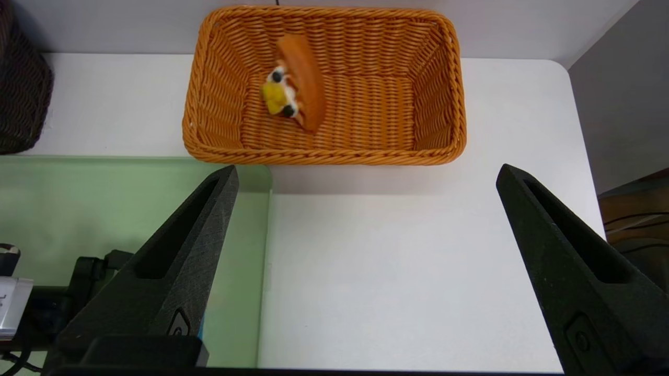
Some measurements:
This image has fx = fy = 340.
What distance separates point [292, 220] from the camera? Answer in cm. Return JSON.
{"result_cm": 41.1}
How far is point [355, 107] from me, looking through this camera? Answer in cm. Return JSON.
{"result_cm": 44.8}
How far back from the lens is point [491, 223]? Answer in cm. Return JSON.
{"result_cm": 41.0}
Is point [605, 59] more in the foreground than point [310, 90]? Return JSON.
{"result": false}
In this image, which is closer: point [549, 162] or point [264, 342]? Return JSON.
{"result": "point [264, 342]"}
